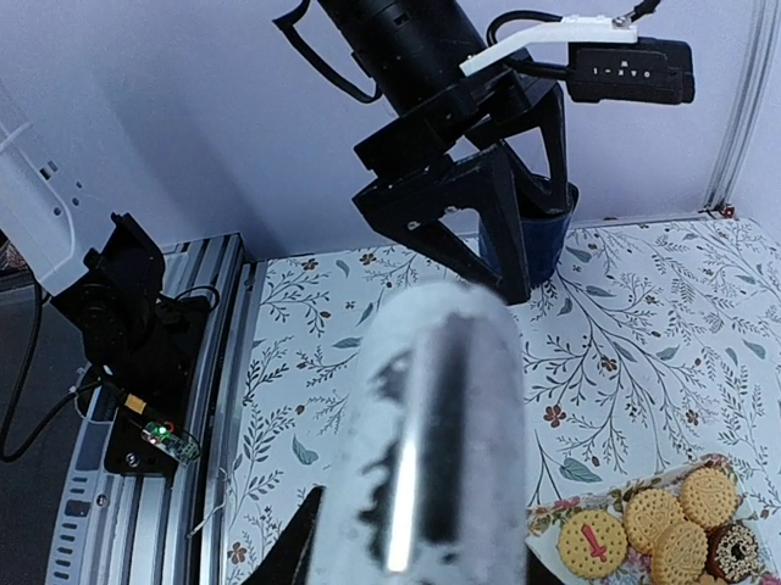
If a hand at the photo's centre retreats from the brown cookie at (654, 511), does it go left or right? left
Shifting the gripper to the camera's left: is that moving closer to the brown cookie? no
